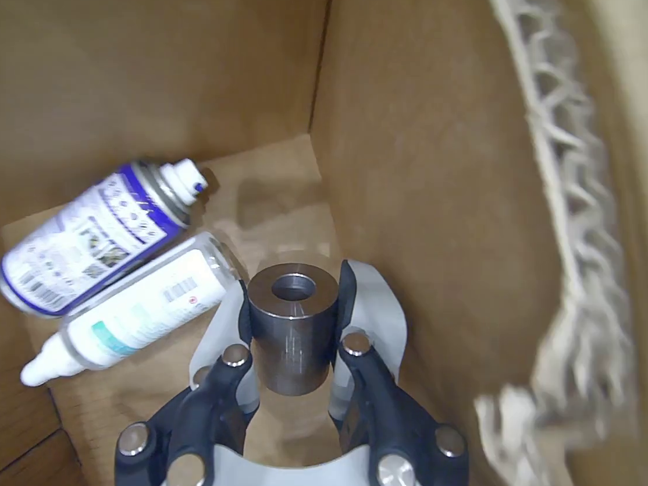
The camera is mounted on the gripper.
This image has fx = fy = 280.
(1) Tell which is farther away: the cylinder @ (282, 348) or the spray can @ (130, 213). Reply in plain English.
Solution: Given the cylinder @ (282, 348) and the spray can @ (130, 213), the farther one from the lens is the spray can.
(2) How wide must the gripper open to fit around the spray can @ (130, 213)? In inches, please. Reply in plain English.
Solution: For the spray can @ (130, 213), the width is 1.7 inches.
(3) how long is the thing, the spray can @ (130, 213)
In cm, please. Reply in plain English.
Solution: The longest visible dimension of the spray can @ (130, 213) is 11.8 centimetres.
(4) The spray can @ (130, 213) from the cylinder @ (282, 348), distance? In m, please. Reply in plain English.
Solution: In the real scene, the spray can @ (130, 213) and the cylinder @ (282, 348) are separated by 0.098 metres, point to point.
